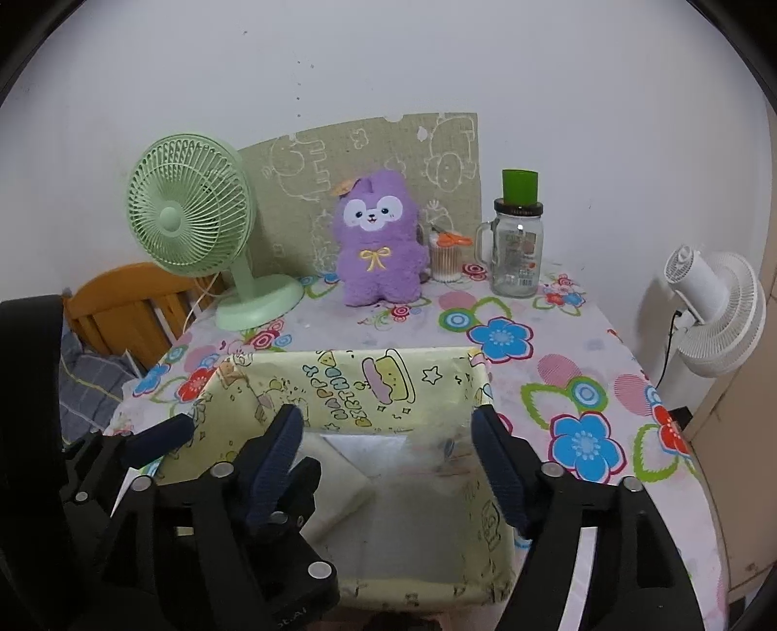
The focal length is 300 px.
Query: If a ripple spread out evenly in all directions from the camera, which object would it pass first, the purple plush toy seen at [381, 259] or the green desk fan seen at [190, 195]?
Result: the green desk fan
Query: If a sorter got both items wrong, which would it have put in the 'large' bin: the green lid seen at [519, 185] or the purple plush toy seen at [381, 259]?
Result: the green lid
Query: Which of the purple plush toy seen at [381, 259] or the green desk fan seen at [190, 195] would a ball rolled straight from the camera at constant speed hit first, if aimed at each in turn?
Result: the green desk fan
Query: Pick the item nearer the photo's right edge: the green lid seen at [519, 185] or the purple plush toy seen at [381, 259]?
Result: the green lid
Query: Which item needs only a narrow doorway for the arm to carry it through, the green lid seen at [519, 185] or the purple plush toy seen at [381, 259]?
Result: the green lid
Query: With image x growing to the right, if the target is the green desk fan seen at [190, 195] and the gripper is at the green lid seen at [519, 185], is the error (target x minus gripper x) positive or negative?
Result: negative
